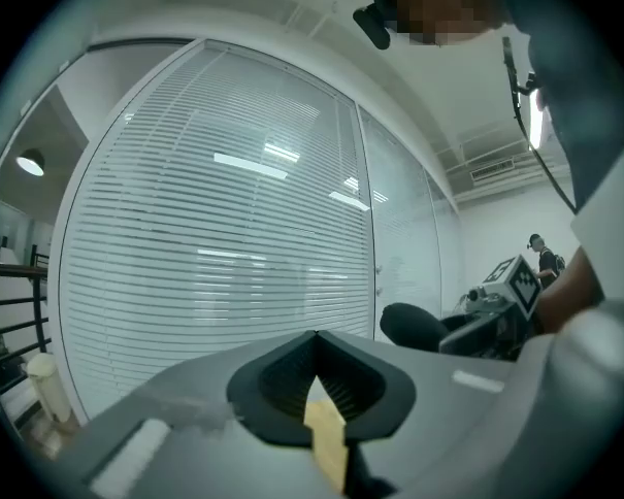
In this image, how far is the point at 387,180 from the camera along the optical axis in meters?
0.871

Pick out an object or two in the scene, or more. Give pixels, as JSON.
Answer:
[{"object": "glasses case", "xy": [415, 324]}]

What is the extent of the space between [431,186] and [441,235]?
564mm

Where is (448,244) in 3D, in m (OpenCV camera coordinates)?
(1.492, -0.047, 1.401)

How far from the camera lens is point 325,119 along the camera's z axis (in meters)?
0.686

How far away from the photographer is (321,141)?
640 mm

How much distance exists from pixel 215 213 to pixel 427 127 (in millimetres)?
2915

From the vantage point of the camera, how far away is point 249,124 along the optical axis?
47.1 centimetres

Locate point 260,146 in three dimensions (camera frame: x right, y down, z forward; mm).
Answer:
(-185, -373, 486)

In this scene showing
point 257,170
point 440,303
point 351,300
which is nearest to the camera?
point 257,170

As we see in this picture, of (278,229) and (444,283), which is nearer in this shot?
(278,229)

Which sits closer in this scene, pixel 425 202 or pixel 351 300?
pixel 351 300

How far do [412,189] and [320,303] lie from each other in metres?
1.148

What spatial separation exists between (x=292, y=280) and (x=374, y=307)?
42.4cm

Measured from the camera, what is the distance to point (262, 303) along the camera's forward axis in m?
0.438

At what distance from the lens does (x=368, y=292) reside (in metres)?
0.661

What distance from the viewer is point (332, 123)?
709mm

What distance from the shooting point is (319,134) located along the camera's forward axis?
2.107 ft
